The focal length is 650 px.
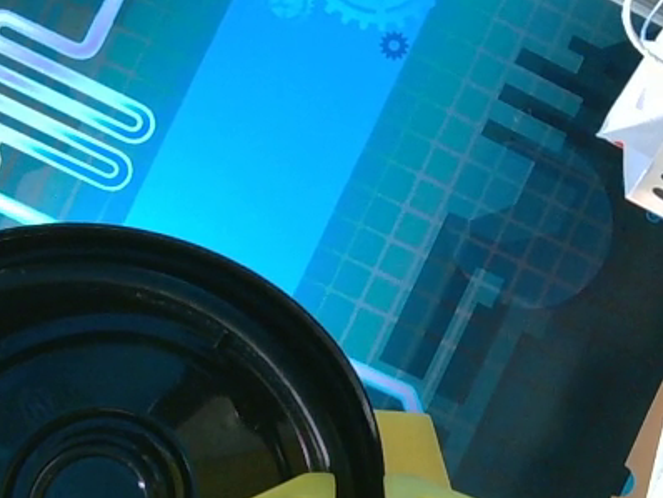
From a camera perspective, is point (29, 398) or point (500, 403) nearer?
point (29, 398)

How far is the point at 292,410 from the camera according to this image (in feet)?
0.312

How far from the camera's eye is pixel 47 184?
0.679 metres

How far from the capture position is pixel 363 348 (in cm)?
68.6

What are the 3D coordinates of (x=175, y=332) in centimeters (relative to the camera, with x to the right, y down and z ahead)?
(-2.4, 1.3, 10.1)

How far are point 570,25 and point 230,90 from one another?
371mm

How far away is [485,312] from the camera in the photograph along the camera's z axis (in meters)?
0.690

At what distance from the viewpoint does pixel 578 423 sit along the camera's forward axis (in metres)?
0.690

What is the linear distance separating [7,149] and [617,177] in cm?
64.2

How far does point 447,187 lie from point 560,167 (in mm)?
126

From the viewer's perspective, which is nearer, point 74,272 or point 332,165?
point 74,272

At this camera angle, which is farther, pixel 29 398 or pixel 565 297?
pixel 565 297

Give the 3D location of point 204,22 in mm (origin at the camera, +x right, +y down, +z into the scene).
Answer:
(-132, -235, 686)

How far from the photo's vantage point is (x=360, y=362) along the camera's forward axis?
685 mm

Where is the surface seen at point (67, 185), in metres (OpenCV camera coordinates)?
(-0.271, -0.065, 0.679)

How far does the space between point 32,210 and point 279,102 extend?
27.7 cm

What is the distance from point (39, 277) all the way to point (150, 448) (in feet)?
0.106

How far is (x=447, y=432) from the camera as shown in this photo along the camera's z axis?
0.687 m

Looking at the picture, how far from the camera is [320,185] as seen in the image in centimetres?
68.8

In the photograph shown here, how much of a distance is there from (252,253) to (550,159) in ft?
1.095

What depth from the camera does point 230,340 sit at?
97 mm
